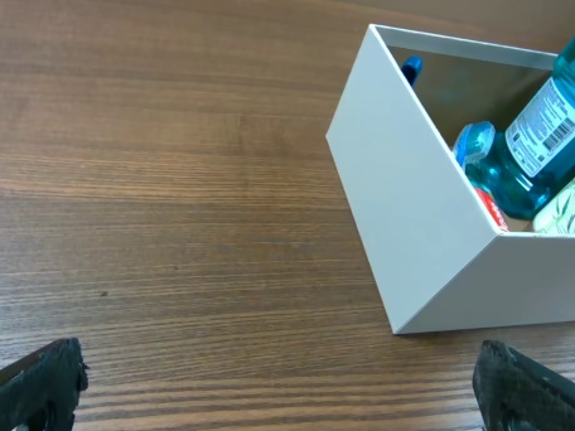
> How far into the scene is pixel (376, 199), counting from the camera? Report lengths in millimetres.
about 271 millimetres
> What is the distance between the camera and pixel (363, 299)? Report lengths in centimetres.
about 26.0 centimetres
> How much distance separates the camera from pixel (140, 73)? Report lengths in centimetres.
about 35.7 centimetres
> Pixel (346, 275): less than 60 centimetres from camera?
yes
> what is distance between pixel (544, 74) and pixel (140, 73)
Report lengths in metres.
about 0.344 metres
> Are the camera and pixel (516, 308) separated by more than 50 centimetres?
no
